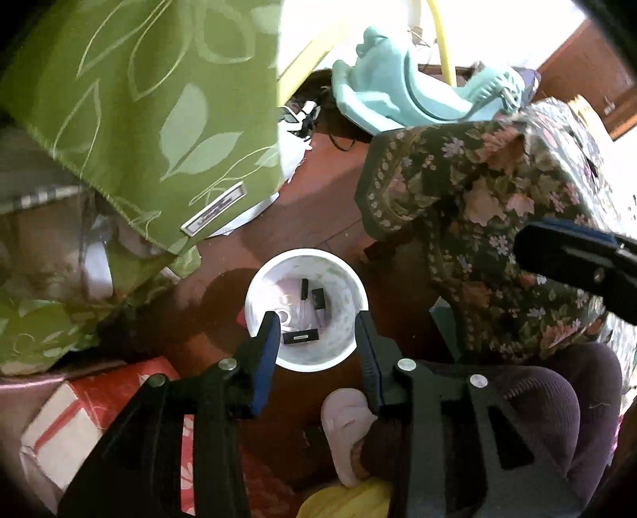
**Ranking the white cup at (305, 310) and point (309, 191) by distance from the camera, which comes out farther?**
point (309, 191)

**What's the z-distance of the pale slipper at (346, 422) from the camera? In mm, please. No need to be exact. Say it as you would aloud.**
four hundred seven millimetres

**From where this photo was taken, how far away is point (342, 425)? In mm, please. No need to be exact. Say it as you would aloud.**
four hundred four millimetres

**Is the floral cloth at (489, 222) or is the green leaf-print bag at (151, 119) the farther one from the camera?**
the floral cloth

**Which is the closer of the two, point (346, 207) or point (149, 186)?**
point (149, 186)

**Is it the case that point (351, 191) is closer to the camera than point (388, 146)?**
no

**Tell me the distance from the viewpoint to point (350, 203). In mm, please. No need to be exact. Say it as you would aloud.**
six hundred thirty-three millimetres

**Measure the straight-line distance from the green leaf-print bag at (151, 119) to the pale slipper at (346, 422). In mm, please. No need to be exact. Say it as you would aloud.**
five hundred twenty-nine millimetres

